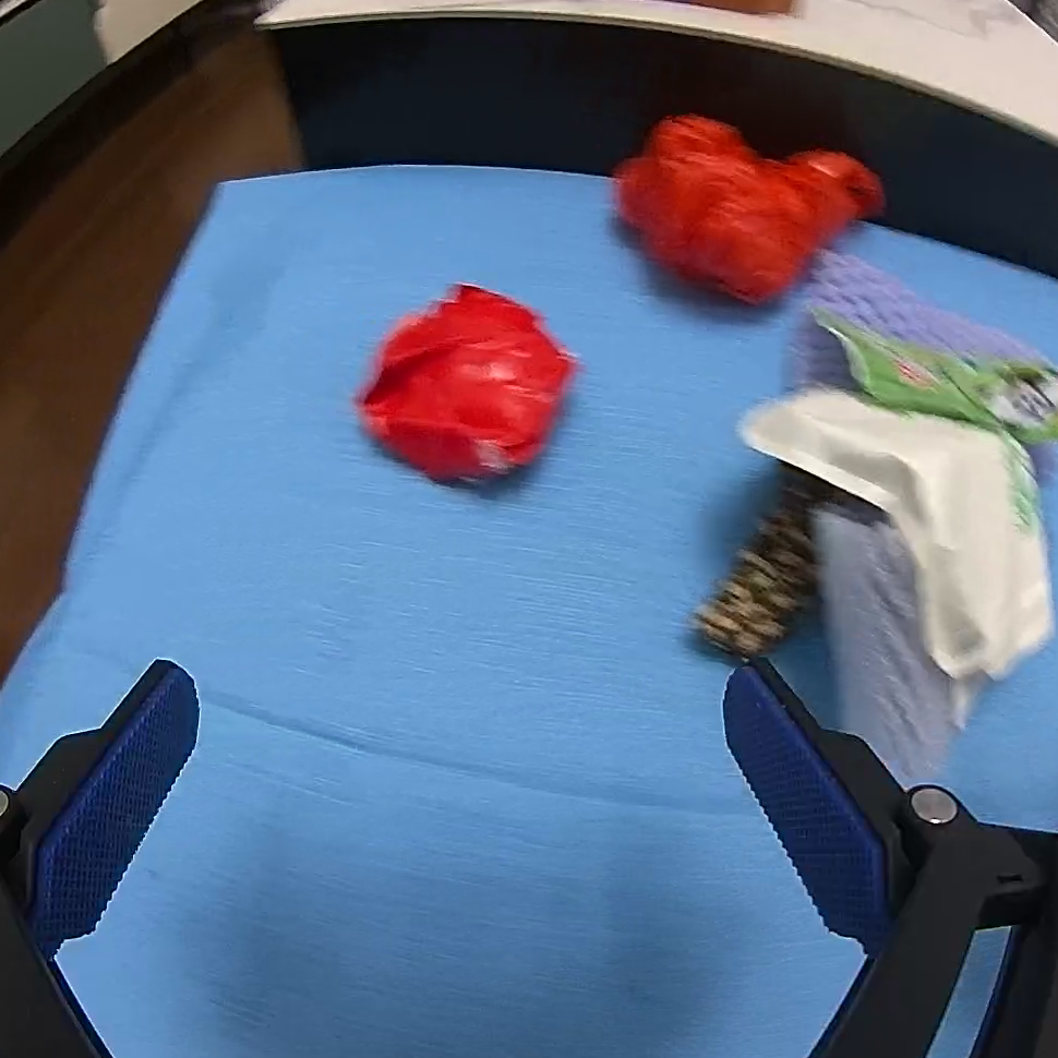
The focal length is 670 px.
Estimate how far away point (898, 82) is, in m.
0.233
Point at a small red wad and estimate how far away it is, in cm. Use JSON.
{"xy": [464, 394], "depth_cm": 23.8}
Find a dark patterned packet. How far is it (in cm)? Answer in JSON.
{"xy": [758, 574], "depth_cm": 20.2}
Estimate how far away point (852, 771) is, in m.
0.073
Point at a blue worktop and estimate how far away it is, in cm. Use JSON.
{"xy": [420, 596], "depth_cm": 22.6}
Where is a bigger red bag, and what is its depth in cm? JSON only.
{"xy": [736, 214], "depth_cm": 24.4}
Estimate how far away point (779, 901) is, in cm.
15.8
